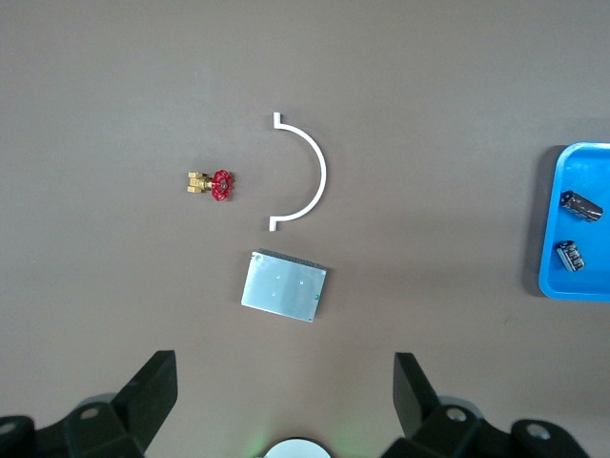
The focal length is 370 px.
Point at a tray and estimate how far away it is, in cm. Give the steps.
Location: (583, 164)
Edge pixels: (574, 144), (574, 300)
Apparent span = 300 - 144 = 156 px
True span: about 26.0 cm
Distance = focal length * true span / apparent span = 370 * 26.0 / 156 = 61.7 cm
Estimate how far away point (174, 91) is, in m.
0.627
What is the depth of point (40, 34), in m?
0.620
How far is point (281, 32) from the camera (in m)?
0.603
